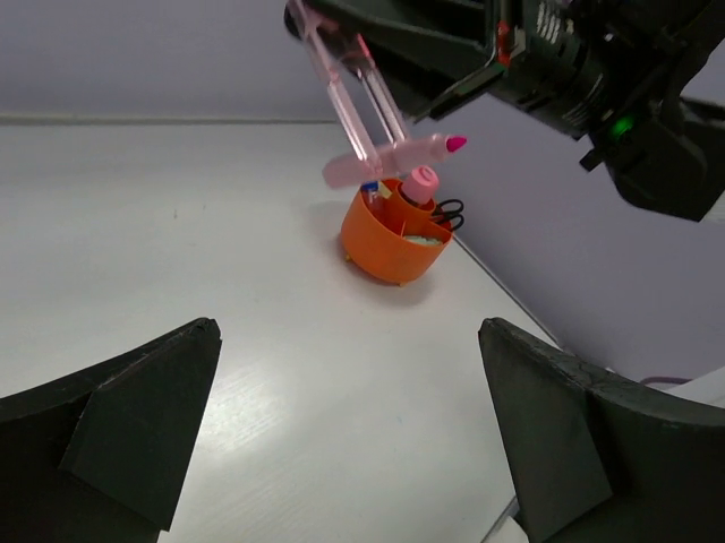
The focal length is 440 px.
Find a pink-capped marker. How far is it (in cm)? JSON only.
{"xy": [421, 182], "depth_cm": 57.0}
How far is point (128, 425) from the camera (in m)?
0.094
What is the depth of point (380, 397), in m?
0.501
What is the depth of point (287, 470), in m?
0.401
